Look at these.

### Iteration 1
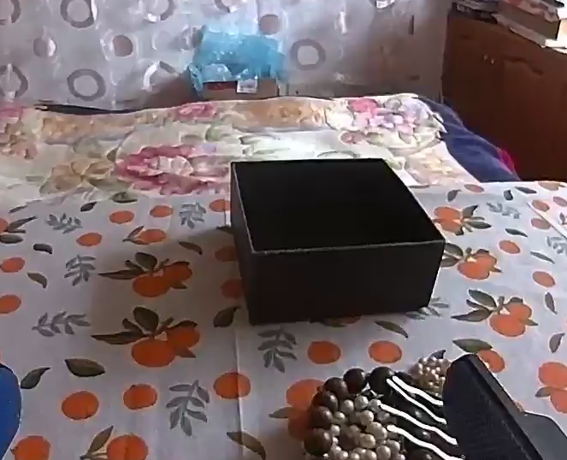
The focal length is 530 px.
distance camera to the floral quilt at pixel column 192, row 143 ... 1.32 m

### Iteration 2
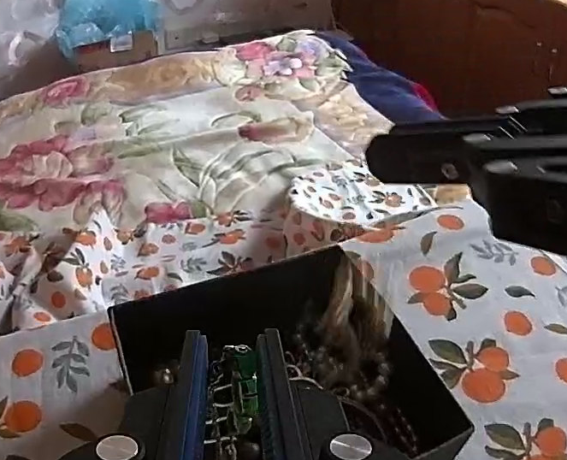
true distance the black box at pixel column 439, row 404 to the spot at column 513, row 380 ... 0.09 m
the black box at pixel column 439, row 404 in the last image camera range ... 0.22 m
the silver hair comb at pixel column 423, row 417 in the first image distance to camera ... 0.26 m
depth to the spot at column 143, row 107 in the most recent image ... 1.14 m
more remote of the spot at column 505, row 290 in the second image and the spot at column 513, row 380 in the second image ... the spot at column 505, row 290 in the second image
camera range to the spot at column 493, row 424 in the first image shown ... 0.09 m
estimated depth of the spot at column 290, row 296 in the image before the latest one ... 0.33 m
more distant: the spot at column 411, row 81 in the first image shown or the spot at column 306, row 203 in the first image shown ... the spot at column 411, row 81 in the first image shown
